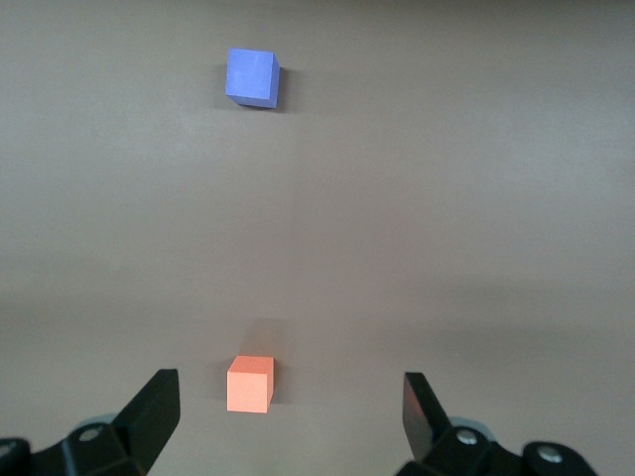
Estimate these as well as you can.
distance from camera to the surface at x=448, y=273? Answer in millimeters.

595 mm

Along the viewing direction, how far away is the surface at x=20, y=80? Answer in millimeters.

574 mm

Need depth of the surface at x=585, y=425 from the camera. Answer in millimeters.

622 mm

